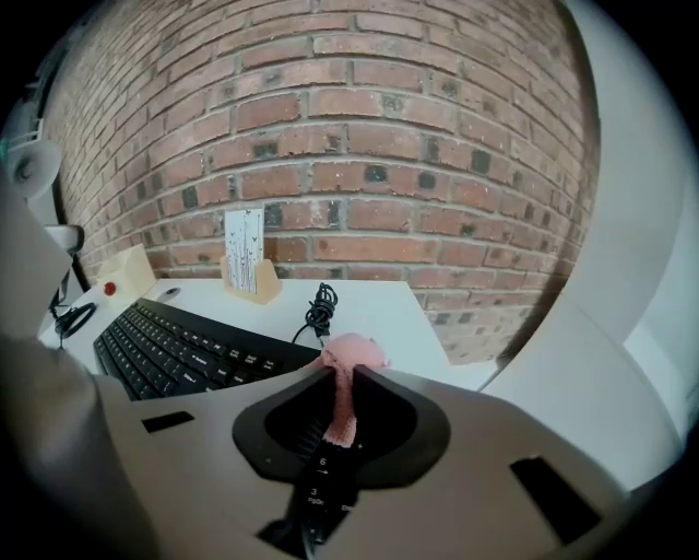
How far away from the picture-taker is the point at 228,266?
9.61 inches

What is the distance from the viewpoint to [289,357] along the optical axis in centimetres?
13.4

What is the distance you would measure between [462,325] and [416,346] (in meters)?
0.338

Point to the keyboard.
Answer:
(176, 345)

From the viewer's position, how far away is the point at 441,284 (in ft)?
1.087

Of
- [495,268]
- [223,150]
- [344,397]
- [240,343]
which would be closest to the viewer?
[344,397]

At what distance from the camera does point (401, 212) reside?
25.7 cm

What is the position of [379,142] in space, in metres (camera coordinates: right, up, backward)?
(0.048, 0.212, -0.201)

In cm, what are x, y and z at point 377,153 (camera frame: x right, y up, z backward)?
(4.5, 19.7, -21.0)

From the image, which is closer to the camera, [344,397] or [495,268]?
[344,397]

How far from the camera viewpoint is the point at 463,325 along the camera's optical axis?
15.76 inches

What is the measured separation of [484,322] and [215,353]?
1.972 ft

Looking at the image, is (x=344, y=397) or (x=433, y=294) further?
(x=433, y=294)

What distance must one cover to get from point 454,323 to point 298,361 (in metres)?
0.426

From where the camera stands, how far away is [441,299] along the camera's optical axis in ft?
1.151

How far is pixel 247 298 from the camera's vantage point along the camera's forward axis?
0.241 m

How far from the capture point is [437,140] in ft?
0.633

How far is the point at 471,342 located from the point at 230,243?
680mm

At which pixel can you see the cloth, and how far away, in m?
(350, 358), 0.104 m
